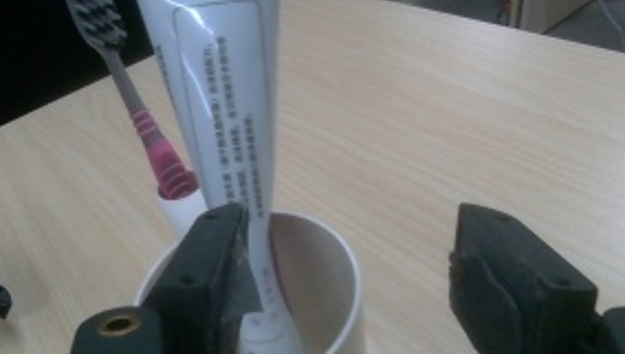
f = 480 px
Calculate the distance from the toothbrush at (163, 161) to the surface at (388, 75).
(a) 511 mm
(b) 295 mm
b
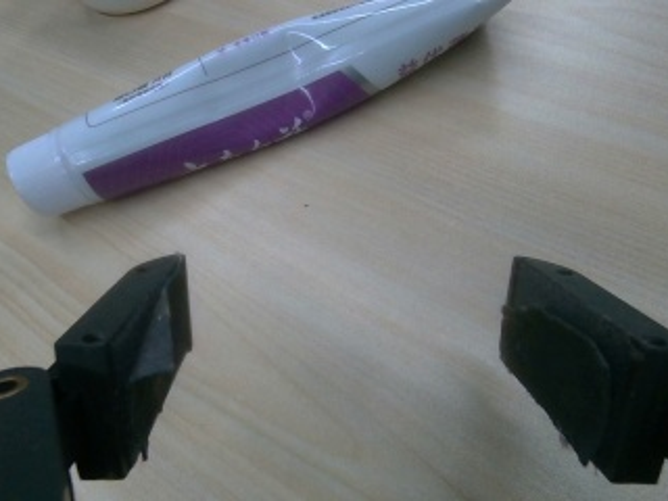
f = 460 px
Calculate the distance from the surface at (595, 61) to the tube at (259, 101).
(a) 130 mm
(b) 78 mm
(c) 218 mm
a
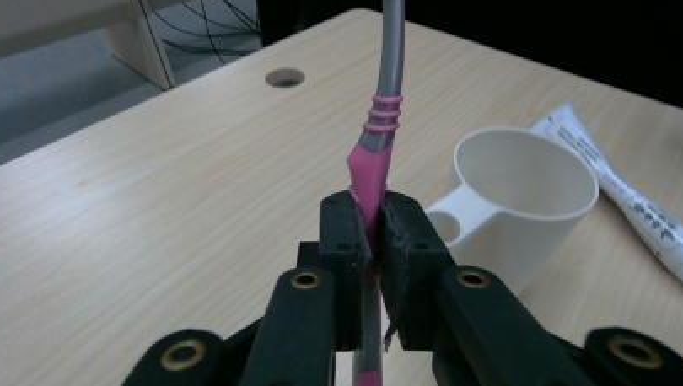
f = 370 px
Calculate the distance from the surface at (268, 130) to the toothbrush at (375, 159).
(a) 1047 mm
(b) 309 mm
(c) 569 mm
b
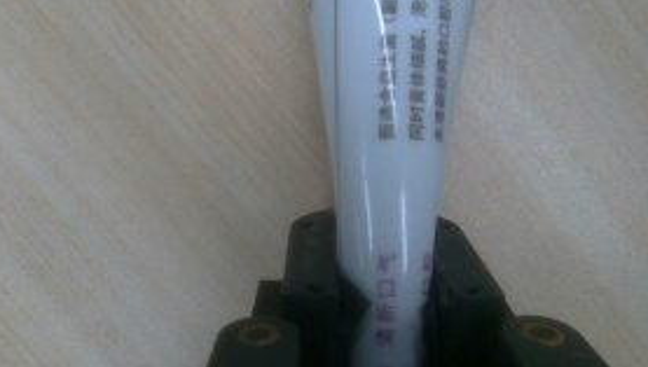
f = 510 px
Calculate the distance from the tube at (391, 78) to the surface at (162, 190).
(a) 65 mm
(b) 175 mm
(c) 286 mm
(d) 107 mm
a
